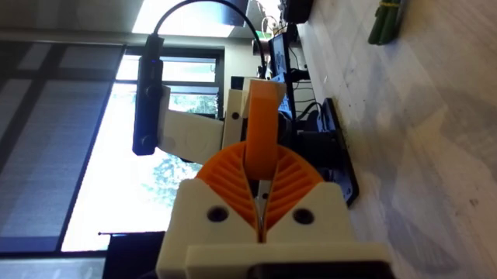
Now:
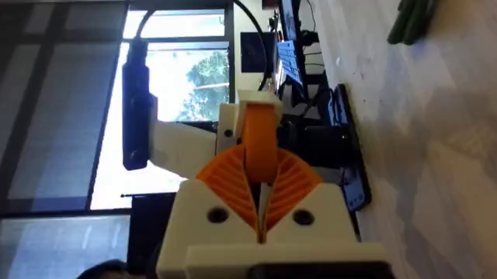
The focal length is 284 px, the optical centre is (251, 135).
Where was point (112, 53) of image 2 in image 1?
[103, 91]
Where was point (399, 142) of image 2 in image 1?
[382, 130]
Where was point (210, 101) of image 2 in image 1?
hidden
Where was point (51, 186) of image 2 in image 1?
[21, 223]
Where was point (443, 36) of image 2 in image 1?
[411, 33]
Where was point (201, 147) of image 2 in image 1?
[208, 132]
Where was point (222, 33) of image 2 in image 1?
[212, 80]
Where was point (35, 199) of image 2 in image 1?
[0, 238]
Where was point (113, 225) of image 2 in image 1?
[84, 269]
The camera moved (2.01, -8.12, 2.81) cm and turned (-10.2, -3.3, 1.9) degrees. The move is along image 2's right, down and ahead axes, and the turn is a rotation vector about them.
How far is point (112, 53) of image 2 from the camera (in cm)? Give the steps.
Same point in image 1: (103, 91)
Lens distortion: small
Corrected for the turn = (103, 91) rotated by (10.2, 3.3, -1.9) degrees = (115, 44)
Parallax in y = 44 - 53 = -9 px, too small to triangulate
Depth by eye ≈ 266.0 cm
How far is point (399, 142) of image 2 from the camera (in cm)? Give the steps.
Same point in image 1: (382, 130)
Lens distortion: small
Corrected for the turn = (382, 130) rotated by (10.2, 3.3, -1.9) degrees = (404, 73)
Parallax in y = 73 - 142 = -69 px
Pixels from centre = 73 - 135 = -62 px
Depth = (focal length * move down - pixels from centre * move ahead) / parallax = (284 * (-8.12) - (-62) * 2.81) / (-69) = (-2306.08 - (-174.22)) / (-69) = -2131.86 / (-69) = 30.9 cm
